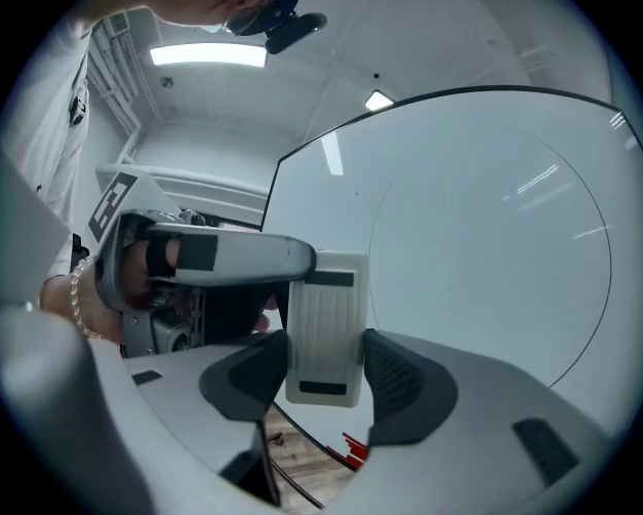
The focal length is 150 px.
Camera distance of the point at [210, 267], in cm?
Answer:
It's about 7 cm away.
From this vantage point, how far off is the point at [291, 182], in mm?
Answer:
I'd estimate 502 mm.
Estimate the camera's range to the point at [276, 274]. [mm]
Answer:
79 mm, roughly.
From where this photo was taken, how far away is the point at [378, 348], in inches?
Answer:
Looks like 3 in.
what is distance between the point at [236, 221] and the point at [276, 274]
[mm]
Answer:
2565 mm or so.
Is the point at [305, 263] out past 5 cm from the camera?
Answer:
yes
